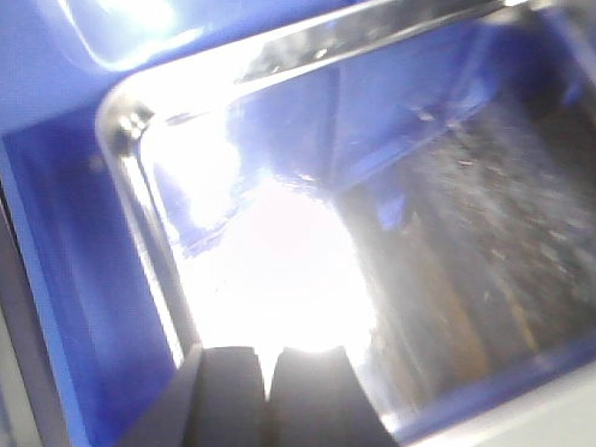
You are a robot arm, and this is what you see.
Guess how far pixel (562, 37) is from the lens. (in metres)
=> 0.331 m
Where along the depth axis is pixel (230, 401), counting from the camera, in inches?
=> 4.0 in
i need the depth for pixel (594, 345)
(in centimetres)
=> 26.7 cm
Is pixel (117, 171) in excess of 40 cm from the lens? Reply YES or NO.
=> NO
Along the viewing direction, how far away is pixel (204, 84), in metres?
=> 0.300 m
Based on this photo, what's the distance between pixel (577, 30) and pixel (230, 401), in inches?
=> 12.2 in
